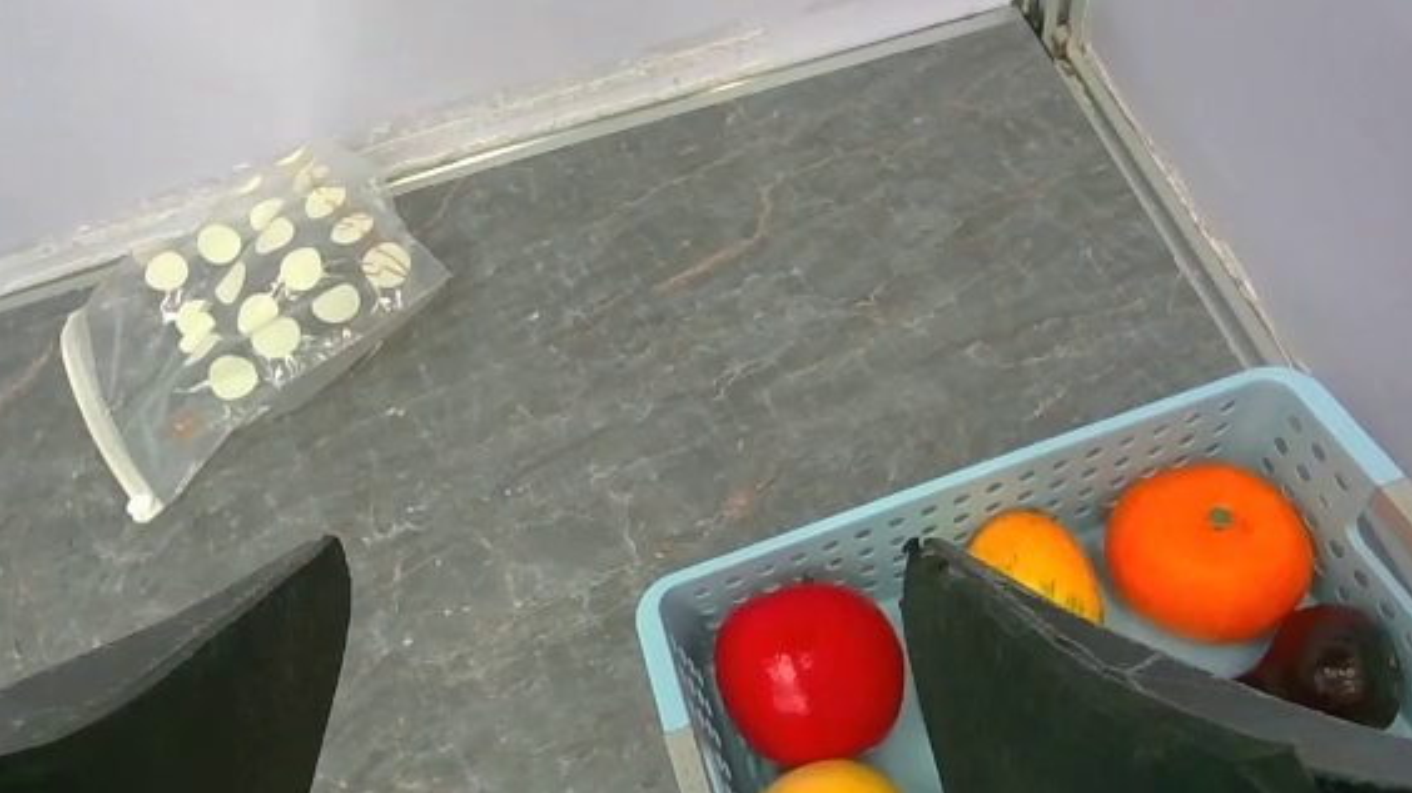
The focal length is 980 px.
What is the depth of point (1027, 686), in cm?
10.2
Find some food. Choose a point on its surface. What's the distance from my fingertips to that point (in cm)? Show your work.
Where the fingertips would meet: at (621, 551), depth ≈ 14.9 cm
Food: at (809, 656), depth ≈ 39.3 cm
Ahead = object depth - fingertip depth = 39.3 - 14.9 = 24.4 cm
Right of the fingertips ≈ 7.3 cm
Down from the fingertips ≈ 7.0 cm
Distance = sqrt(ahead^2 + right^2 + down^2) = sqrt(24.4^2 + 7.3^2 + 7.0^2) = 26.4 cm
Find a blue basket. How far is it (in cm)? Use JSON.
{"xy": [1270, 424], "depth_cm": 41.3}
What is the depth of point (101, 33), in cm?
66.5
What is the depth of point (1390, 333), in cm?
44.1
